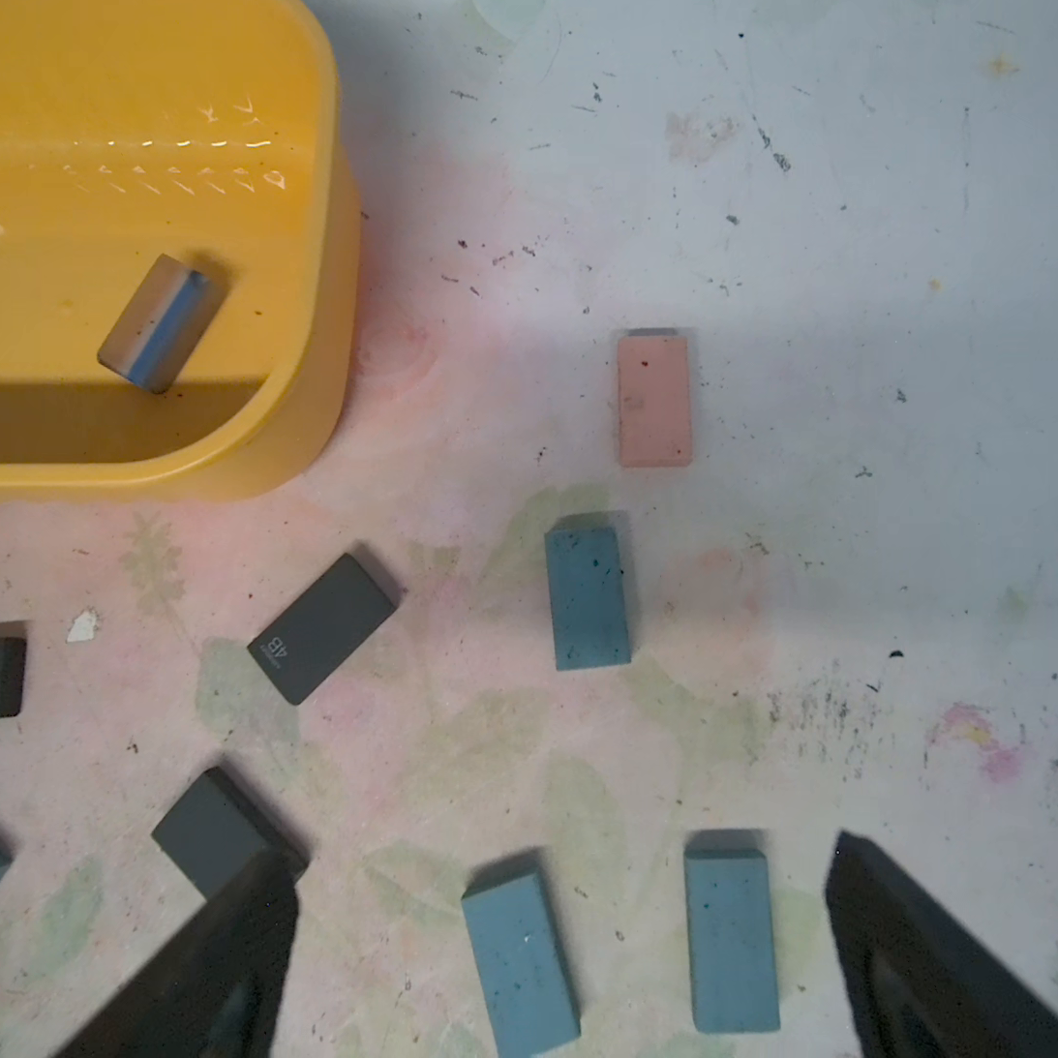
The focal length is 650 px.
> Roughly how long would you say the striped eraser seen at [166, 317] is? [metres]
0.044 m.
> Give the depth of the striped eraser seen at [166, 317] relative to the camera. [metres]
0.235 m.
